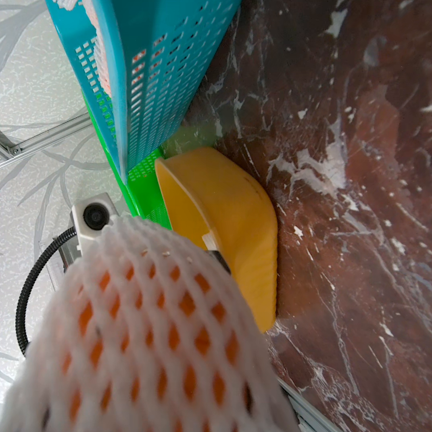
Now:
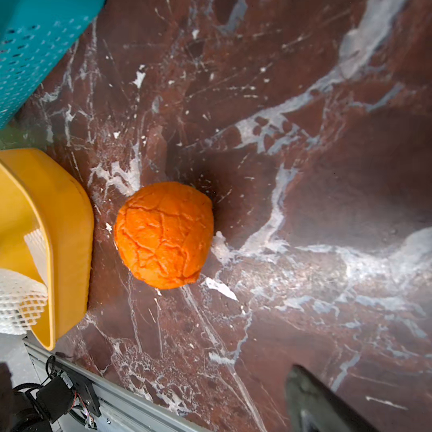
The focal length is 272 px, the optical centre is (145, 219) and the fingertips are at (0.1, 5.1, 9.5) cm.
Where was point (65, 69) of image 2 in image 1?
[228, 50]
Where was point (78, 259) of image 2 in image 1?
[260, 268]
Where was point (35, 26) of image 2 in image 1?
[182, 20]
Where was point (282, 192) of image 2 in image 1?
out of view
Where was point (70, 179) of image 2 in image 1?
[244, 176]
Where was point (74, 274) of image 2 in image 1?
[257, 283]
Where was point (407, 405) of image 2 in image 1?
out of view
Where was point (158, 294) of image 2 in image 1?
[387, 333]
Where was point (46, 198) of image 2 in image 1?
[216, 204]
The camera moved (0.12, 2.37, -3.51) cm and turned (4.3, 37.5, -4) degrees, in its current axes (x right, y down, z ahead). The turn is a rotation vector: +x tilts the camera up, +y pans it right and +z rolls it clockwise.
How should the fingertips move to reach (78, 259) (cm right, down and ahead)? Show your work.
Same point in image 1: (260, 268)
Lens distortion: small
Without the rotation = (260, 268) rotated by (-4.3, -37.5, 4) degrees = (70, 289)
Parallax in y = 289 - 259 = 30 px
Pixels from centre = 289 - 219 = 70 px
Depth = (focal length × move down - pixels from centre × move ahead) / parallax = (272 × 2.37 - 70 × (-3.51)) / 30 = (644.64 - (-245.7)) / 30 = 890.34 / 30 = 29.7 cm
Right of the camera ≈ -7.4 cm
Down from the camera ≈ 4.1 cm
From the fingertips = (right, down, depth) - fingertips = (-7.4, 4.1, 29.7) - (0.1, 5.1, 9.5) = (-7.5, -1.0, 20.2) cm
Between the fingers? no
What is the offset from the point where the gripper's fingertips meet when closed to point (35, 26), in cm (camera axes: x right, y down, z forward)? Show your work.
Same point in image 1: (182, 20)
Lens distortion: small
Without the rotation = (182, 20) rotated by (-4.3, -37.5, 4) degrees = (8, 26)
Parallax in x = 8 - 35 = -27 px
Pixels from centre = 8 - 145 = -137 px
Depth = (focal length × move right - pixels from centre × move ahead) / parallax = (272 × 0.12 - (-137) × (-3.51)) / (-27) = (32.64 - 480.87) / (-27) = -448.23 / (-27) = 16.6 cm
Right of the camera ≈ -6.7 cm
Down from the camera ≈ -11.0 cm
From the fingertips = (right, down, depth) - fingertips = (-6.7, -11.0, 16.6) - (0.1, 5.1, 9.5) = (-6.8, -16.1, 7.1) cm
Between the fingers? no
